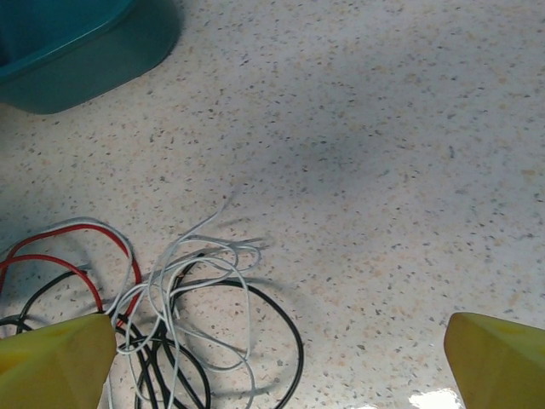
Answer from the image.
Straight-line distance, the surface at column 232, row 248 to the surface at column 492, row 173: 7 in.
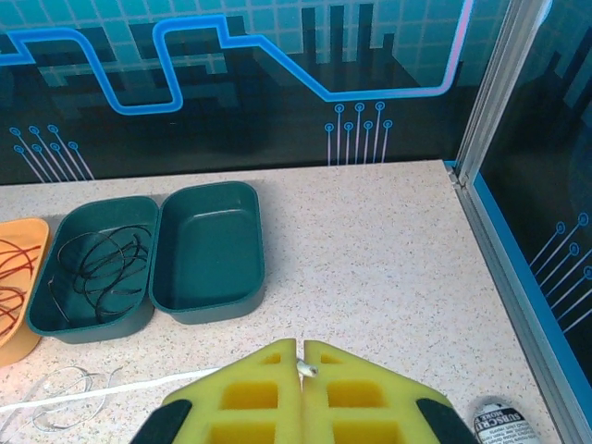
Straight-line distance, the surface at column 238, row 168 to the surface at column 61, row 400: 19 in.
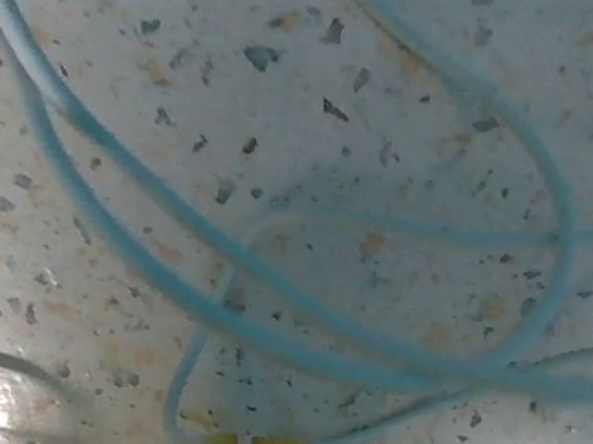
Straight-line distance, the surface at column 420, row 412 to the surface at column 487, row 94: 2 in.
